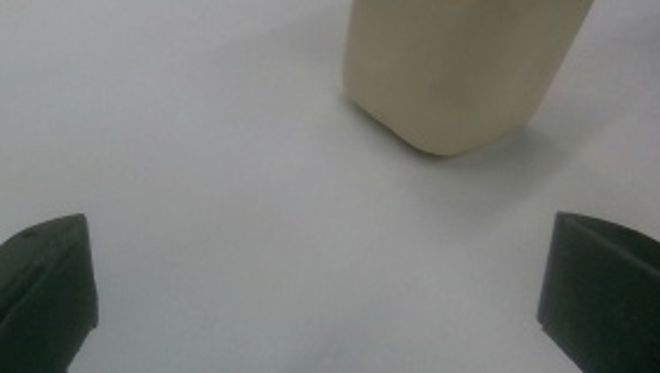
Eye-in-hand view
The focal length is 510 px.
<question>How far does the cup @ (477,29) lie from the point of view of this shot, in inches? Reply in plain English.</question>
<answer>Seen from the camera, the cup @ (477,29) lies at a depth of 7.8 inches.</answer>
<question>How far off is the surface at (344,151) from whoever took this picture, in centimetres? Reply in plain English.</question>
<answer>Measured from the camera, the surface at (344,151) is 24.5 centimetres away.</answer>
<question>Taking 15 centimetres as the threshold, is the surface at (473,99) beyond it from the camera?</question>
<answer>Yes.</answer>
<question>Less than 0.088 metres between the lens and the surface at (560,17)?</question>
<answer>No.</answer>
